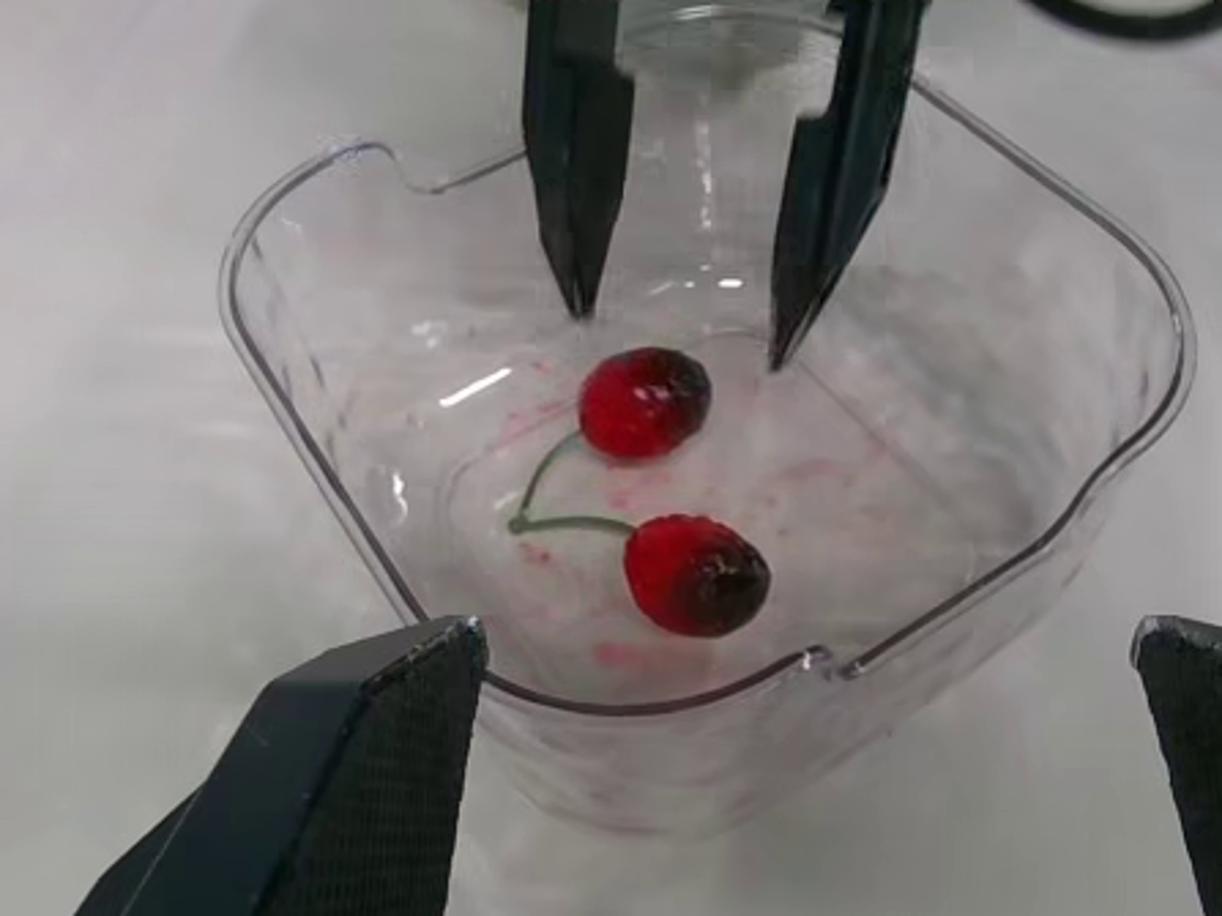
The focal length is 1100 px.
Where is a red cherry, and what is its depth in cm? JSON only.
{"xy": [646, 395], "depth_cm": 25.9}
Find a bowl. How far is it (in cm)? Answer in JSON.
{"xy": [919, 477], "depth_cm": 26.8}
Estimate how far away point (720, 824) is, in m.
0.218
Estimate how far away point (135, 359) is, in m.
0.289
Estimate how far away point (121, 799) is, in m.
0.221
